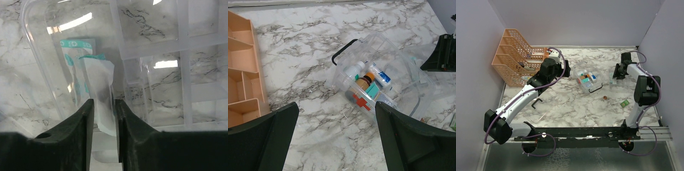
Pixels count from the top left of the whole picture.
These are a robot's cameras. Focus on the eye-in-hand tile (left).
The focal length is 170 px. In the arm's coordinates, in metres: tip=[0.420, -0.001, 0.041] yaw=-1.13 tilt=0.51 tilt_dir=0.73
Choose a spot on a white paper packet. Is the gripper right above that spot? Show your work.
White paper packet: at (101, 101)
Going straight down, the gripper lands at: (105, 100)
Gap right in the picture ≈ -0.004 m
Gap up in the picture ≈ -0.001 m
Picture right, in the arm's axes = (cos(yaw), sin(yaw)) = (cos(-1.13), sin(-1.13)) = (0.427, -0.904)
Picture up, in the arm's axes = (-sin(yaw), cos(yaw)) = (0.904, 0.427)
Move = gap right × picture right + gap up × picture up = -0.004 × (0.427, -0.904) + (-0.001) × (0.904, 0.427) = (-0.003, 0.003) m
New position = tip + move = (0.420, -0.001) + (-0.003, 0.003) = (0.417, 0.002) m
Distance to move = √((-0.003)² + 0.003²) = 0.004 m
Lined up (within 0.02 m)? 0.004 < 0.02, so yes
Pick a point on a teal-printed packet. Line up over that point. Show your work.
Teal-printed packet: at (75, 50)
Going straight down, the gripper lands at: (105, 100)
Gap right in the picture ≈ -0.026 m
Gap up in the picture ≈ 0.043 m
Picture right, in the arm's axes = (cos(yaw), sin(yaw)) = (cos(-1.13), sin(-1.13)) = (0.427, -0.904)
Picture up, in the arm's axes = (-sin(yaw), cos(yaw)) = (0.904, 0.427)
Move = gap right × picture right + gap up × picture up = -0.026 × (0.427, -0.904) + 0.043 × (0.904, 0.427) = (0.028, 0.042) m
New position = tip + move = (0.420, -0.001) + (0.028, 0.042) = (0.448, 0.041) m
Distance to move = √(0.028² + 0.042²) = 0.050 m
Lined up before moving (within 0.02 m)? 0.050 ≥ 0.02, so no
